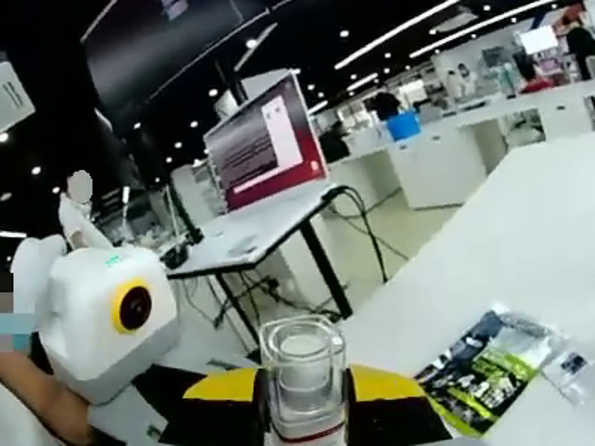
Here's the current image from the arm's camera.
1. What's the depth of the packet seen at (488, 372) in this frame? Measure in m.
The camera sees the packet seen at (488, 372) at a depth of 0.248 metres.
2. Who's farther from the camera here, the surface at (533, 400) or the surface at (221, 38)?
Depth comparison of the surface at (533, 400) and the surface at (221, 38): the farther is the surface at (221, 38).
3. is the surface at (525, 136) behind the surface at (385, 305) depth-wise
yes
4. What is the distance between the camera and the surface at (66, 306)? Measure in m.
In this image, the depth of the surface at (66, 306) is roughly 0.108 metres.
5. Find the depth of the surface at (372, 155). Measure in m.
The depth at the surface at (372, 155) is 3.841 metres.
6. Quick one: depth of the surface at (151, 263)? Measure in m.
The distance from the camera to the surface at (151, 263) is 0.143 metres.
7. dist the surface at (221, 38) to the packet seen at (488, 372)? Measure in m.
A straight line from the surface at (221, 38) to the packet seen at (488, 372) would be 0.681 metres long.
